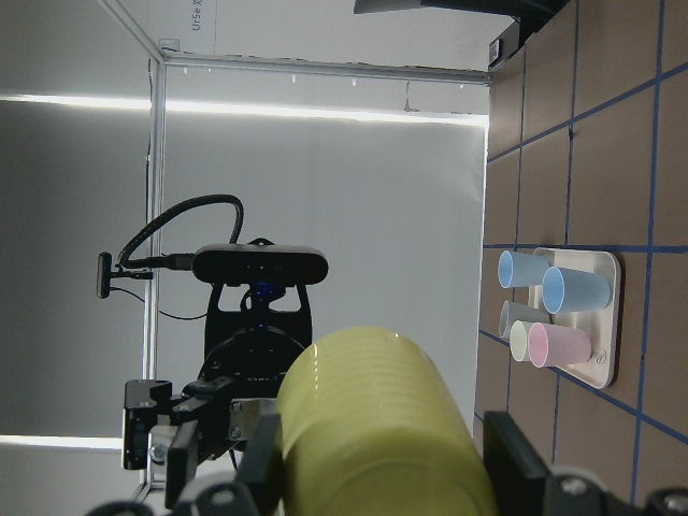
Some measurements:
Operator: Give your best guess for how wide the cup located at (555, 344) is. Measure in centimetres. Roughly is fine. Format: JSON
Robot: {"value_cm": 7}
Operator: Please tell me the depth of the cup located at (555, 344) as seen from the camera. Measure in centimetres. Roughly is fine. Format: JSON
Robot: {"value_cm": 82}
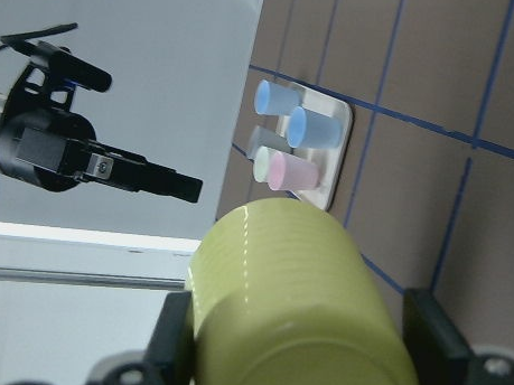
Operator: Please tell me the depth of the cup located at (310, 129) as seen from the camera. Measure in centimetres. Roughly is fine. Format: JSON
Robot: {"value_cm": 94}
